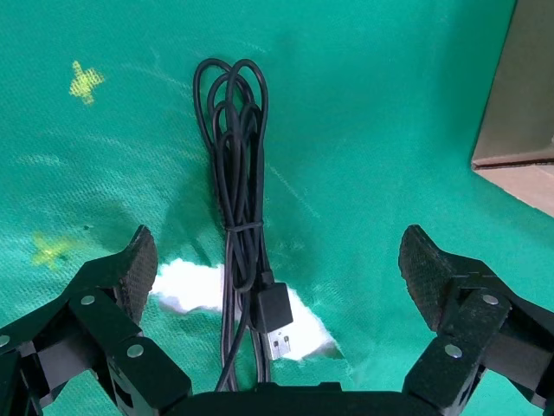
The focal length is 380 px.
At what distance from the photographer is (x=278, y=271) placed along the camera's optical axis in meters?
0.18

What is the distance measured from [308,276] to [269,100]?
8.7 centimetres

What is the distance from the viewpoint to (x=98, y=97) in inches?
5.76

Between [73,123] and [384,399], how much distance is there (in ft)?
0.46

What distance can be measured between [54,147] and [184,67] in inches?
2.48

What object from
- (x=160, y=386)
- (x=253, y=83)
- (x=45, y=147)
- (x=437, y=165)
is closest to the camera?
(x=160, y=386)

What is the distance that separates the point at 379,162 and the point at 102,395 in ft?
0.56

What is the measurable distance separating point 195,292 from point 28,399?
0.09 meters

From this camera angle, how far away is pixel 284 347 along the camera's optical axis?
0.18 meters

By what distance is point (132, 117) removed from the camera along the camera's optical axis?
15.2 cm

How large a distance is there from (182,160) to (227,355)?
8.9cm

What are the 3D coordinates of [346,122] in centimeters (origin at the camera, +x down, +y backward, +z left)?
(-4.3, -19.6, -3.5)

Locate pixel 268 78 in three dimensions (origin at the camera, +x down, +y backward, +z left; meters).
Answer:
(-0.060, -0.177, 0.004)

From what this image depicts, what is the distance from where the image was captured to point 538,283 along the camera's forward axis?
26.4 centimetres

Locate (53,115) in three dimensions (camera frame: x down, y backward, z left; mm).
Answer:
(-36, -139, 86)

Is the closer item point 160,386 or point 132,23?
point 160,386

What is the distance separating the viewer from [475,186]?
23.7cm

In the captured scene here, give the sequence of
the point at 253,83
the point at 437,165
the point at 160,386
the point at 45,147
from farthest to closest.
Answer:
the point at 437,165
the point at 253,83
the point at 45,147
the point at 160,386

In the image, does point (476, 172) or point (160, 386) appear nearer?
point (160, 386)

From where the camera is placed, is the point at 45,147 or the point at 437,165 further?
the point at 437,165

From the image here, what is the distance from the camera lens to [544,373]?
0.312ft

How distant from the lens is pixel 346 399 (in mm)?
68

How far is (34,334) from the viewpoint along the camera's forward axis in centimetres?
8.5
